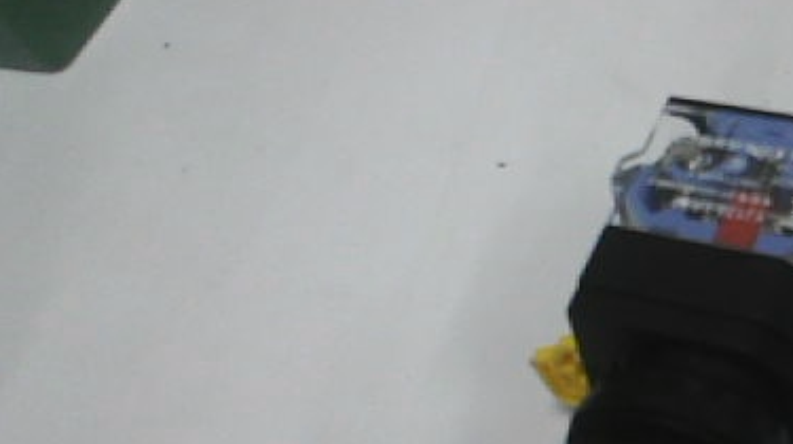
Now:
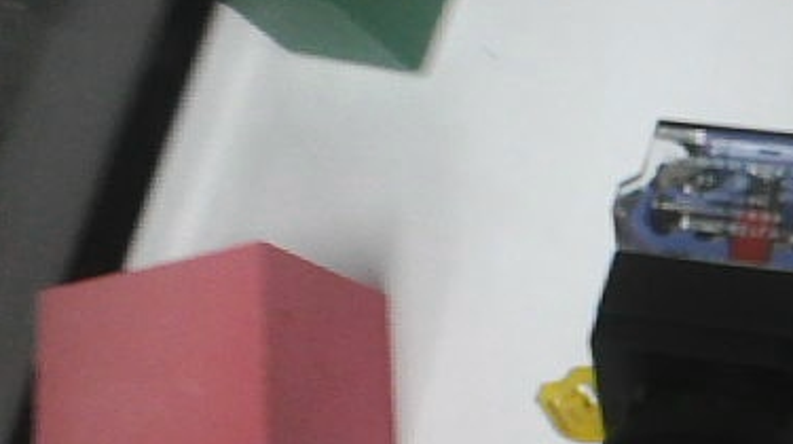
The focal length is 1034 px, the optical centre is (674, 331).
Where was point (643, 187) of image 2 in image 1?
moved
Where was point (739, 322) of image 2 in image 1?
moved
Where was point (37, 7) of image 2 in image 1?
out of view
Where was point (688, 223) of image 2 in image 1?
moved
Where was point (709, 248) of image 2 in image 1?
moved
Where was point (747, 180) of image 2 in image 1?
moved
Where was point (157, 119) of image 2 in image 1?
out of view
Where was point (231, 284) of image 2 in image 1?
out of view
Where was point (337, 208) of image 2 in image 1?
out of view
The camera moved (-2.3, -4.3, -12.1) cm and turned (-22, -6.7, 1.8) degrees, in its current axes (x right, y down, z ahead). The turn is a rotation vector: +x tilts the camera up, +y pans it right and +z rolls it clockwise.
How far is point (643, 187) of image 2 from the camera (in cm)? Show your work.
Match in image 1: it moved, so can't triangulate
Depth by eye: about 13.7 cm
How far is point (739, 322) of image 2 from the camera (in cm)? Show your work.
Match in image 1: it moved, so can't triangulate
Depth by eye: about 12.0 cm
